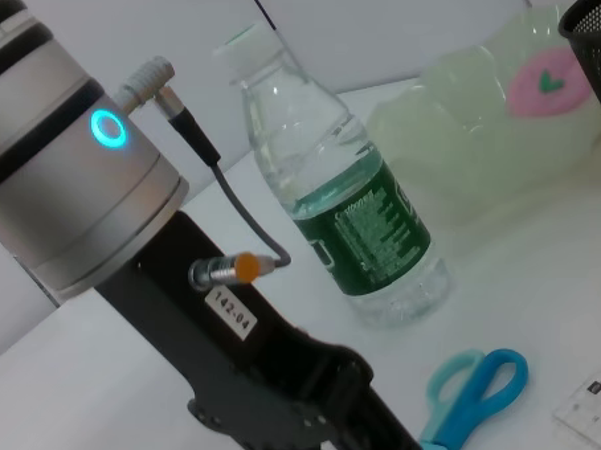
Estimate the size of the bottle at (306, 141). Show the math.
Real size ≈ 17.5 cm
Edges: (241, 34), (415, 318)
Apparent size = √((415 − 241)² + (318 − 34)²) = 333 px
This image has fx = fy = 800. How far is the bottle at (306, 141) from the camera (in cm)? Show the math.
Depth = focal length × real size / apparent size = 800 × 17.5 / 333 = 42.0 cm
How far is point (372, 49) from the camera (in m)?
0.882
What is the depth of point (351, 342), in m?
0.451
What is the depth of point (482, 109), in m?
0.603
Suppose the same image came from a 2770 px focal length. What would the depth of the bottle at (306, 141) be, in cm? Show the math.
Depth = focal length × real size / apparent size = 2770 × 17.5 / 333 = 145.6 cm
